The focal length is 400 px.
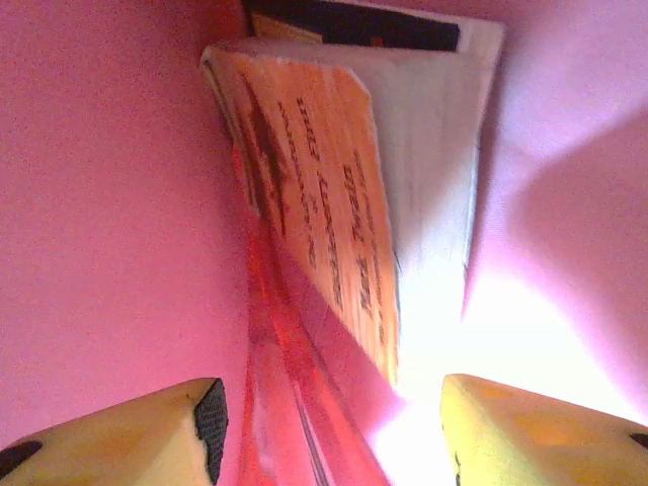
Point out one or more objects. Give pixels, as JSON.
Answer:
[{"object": "darker cover", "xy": [354, 24]}]

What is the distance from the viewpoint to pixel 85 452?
6.2 centimetres

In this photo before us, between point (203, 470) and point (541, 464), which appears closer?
point (541, 464)

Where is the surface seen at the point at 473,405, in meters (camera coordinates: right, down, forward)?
(0.028, 0.031, 0.075)

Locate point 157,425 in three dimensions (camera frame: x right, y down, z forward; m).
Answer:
(-0.030, 0.032, 0.068)

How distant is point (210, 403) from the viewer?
82 mm

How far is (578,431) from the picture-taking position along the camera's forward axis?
0.065m

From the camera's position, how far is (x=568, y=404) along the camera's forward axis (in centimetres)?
7.2

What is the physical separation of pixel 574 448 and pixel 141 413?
0.074 m

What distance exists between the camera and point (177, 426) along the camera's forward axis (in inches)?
2.67

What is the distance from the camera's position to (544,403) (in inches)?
2.88

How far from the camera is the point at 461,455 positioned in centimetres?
8.1

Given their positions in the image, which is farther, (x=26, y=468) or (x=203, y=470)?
(x=203, y=470)

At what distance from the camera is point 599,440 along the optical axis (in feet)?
0.201

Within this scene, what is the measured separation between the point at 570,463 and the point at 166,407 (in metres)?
0.069
